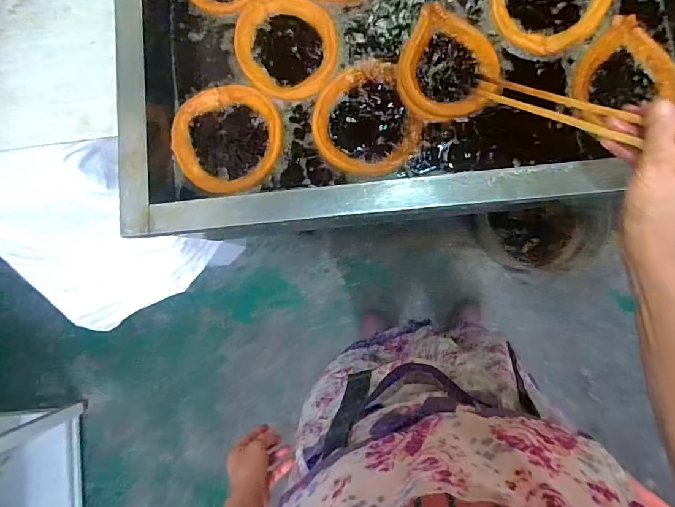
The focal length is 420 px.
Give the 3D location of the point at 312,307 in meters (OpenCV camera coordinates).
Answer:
(-0.077, 0.176, 1.453)

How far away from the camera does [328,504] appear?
25.6cm

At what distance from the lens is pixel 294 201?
603mm

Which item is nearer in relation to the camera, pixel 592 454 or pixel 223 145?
pixel 592 454

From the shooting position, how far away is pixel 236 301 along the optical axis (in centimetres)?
147.6

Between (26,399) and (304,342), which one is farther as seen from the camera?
(26,399)

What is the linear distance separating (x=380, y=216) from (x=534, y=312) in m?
0.571

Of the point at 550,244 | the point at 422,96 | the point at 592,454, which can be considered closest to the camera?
the point at 592,454

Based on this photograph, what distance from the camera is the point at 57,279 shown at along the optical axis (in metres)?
0.954

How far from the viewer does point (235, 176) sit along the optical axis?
65.3cm

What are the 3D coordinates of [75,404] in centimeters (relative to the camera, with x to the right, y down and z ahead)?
(-87.1, 49.7, 154.6)

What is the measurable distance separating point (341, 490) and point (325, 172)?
45.1cm

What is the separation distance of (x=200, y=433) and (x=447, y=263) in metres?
1.037

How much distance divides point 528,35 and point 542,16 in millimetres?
38

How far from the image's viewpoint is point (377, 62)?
622 millimetres

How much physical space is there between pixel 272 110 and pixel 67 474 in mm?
1539

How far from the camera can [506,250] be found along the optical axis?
4.080 ft

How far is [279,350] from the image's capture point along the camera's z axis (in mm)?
1456

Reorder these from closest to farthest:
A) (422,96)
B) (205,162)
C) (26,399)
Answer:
(422,96) → (205,162) → (26,399)

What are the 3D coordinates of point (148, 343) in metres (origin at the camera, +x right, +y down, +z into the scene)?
(-0.650, 0.305, 1.565)

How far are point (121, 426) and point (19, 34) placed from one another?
4.305 ft

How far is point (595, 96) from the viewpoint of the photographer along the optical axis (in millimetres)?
569
